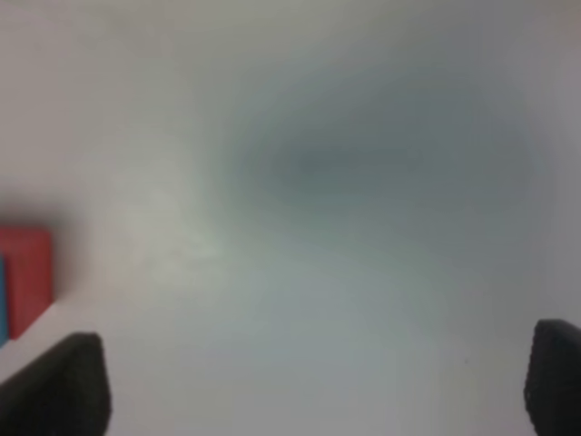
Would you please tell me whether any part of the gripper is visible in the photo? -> Yes, at the lower corners.
Could you tell me how far apart the spot at 285,145 and the spot at 486,231 really are, in centimeters? -> 10.7
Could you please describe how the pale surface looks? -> It looks smooth and mostly plain, with soft, blurry darker shading.
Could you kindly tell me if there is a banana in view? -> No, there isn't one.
Tell me: the spot at 516,412 or the red cube at 26,273, which is nearer the camera? -> red cube at 26,273
What is the depth value of the spot at 332,206, in centimeters? -> 26.7
